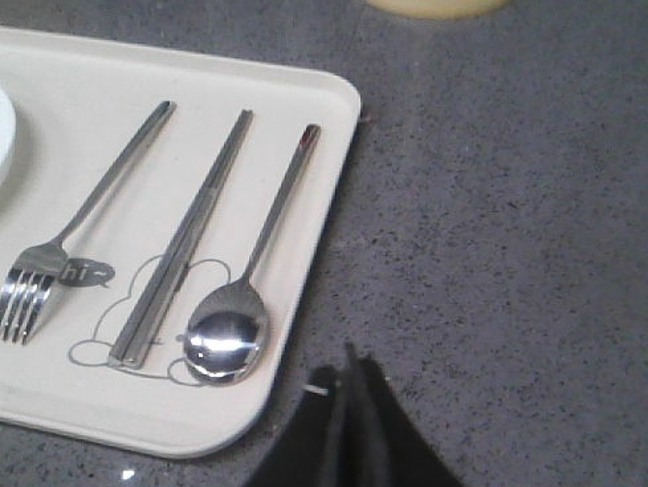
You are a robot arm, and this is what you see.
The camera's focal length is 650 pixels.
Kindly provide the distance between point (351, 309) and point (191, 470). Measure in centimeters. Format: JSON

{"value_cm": 10.2}

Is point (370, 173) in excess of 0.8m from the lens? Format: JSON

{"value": false}

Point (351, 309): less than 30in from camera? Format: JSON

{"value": true}

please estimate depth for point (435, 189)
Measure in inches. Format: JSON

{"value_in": 14.6}

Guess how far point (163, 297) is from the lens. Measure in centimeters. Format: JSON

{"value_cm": 31.3}

